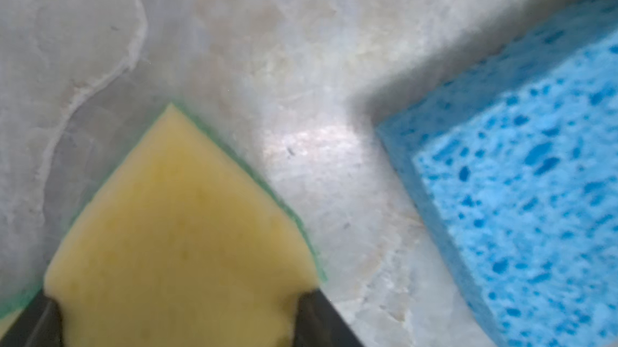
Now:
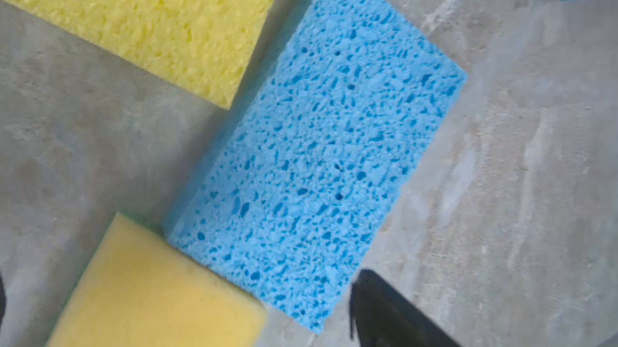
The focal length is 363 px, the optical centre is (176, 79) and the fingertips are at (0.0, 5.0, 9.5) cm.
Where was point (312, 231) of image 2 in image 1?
[616, 246]
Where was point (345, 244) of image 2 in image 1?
out of view
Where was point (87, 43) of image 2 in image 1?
out of view
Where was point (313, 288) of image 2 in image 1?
[561, 322]
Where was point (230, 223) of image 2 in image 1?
[514, 176]
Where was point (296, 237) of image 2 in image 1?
[588, 243]
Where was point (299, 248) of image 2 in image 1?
[581, 260]
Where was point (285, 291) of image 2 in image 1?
[525, 306]
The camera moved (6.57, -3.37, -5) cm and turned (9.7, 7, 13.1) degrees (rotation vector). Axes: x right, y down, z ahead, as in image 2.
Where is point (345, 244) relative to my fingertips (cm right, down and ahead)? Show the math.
Match in image 1: out of view, so can't triangulate
Depth by eye ≈ 15.2 cm
Right of the camera ≈ 7.1 cm
Down from the camera ≈ 6.4 cm
From the fingertips = (right, down, depth) − fingertips = (7.1, 6.4, 15.2) − (0.0, 5.0, 9.5) = (7.1, 1.4, 5.7) cm
Is that point where the fingertips would close? no
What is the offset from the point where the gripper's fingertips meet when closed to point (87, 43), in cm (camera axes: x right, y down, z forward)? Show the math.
Match in image 1: out of view, so can't triangulate
Depth by eye ≈ 14.1 cm
Right of the camera = (x − centre x) × depth / focal length = (87 − 176) × 14.1 / 363 = -3.5 cm
Down from the camera = (y − centre y) × depth / focal length = (43 − 79) × 14.1 / 363 = -1.4 cm
From the fingertips = (right, down, depth) − fingertips = (-3.5, -1.4, 14.1) − (0.0, 5.0, 9.5) = (-3.5, -6.4, 4.6) cm
Is that point where the fingertips would close? no
